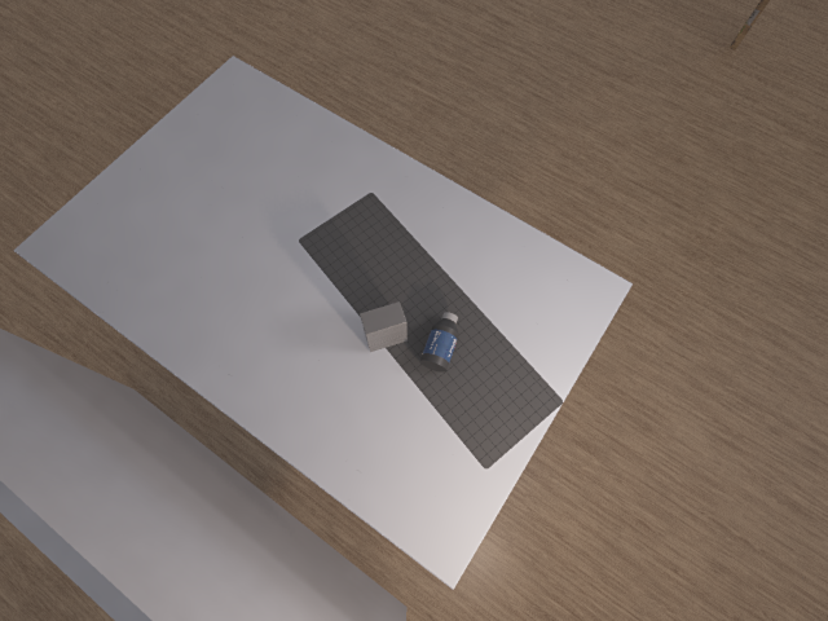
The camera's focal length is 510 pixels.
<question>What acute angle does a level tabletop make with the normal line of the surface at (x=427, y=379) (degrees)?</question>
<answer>90</answer>
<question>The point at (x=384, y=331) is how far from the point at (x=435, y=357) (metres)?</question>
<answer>0.108</answer>
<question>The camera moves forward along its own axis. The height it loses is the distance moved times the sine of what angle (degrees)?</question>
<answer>68</answer>
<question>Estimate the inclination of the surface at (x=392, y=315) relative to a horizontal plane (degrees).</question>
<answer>0</answer>
